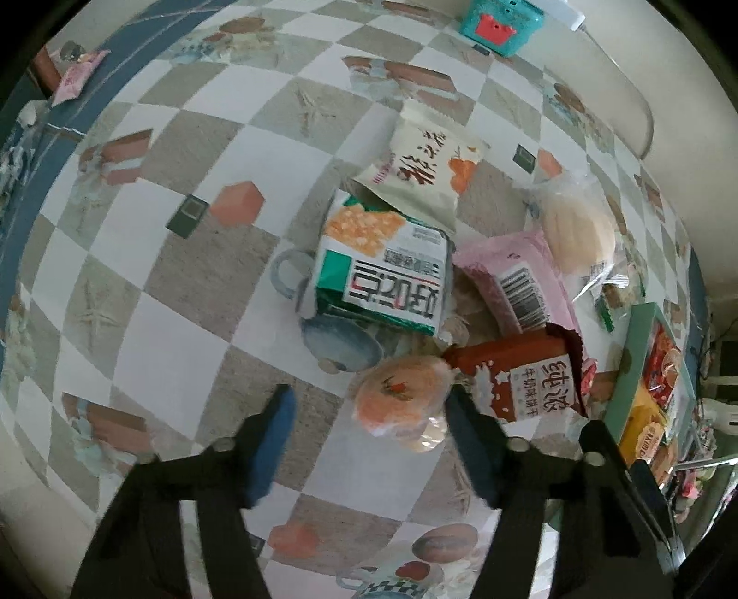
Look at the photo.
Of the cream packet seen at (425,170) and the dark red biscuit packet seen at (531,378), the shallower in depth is the dark red biscuit packet.
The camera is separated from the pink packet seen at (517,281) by 128 mm.
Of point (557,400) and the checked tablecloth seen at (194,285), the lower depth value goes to point (557,400).
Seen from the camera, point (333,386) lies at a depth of 141 mm.
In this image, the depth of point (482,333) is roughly 156 mm.
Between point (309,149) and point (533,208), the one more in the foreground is point (309,149).
